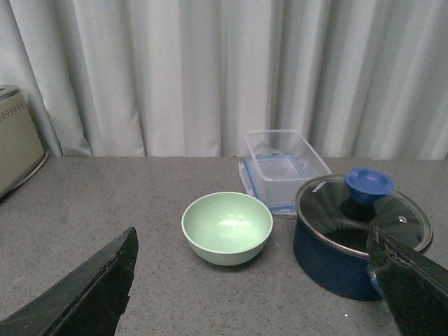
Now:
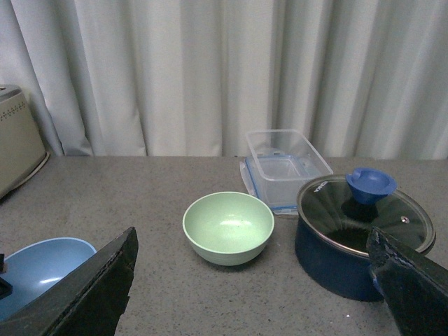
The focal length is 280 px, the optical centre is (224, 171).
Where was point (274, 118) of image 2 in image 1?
[272, 119]
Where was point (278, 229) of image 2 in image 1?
[277, 230]
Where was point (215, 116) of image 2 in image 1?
[214, 116]
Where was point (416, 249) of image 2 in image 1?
[415, 248]
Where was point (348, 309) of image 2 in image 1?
[347, 309]
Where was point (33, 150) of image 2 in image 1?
[32, 150]
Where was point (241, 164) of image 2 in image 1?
[240, 164]
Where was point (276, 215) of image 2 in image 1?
[274, 216]
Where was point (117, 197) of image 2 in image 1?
[116, 197]
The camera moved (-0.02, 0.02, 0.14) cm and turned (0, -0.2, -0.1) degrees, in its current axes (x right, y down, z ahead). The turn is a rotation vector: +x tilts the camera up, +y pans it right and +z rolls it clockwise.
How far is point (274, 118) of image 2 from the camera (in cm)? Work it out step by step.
In image 1: (272, 119)
Lens distortion: small
Without the rotation = (272, 119) rotated by (0, 0.2, 0.1) degrees = (273, 119)
Disparity in x = 273 - 274 = -1 px, too small to triangulate
Estimated depth ≈ 66.8 cm
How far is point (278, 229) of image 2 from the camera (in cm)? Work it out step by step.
In image 1: (277, 230)
Lens distortion: small
Without the rotation = (277, 230) rotated by (0, 0.2, 0.1) degrees = (278, 230)
Disparity in y = 230 - 229 = 1 px, too small to triangulate
Estimated depth ≈ 46.5 cm
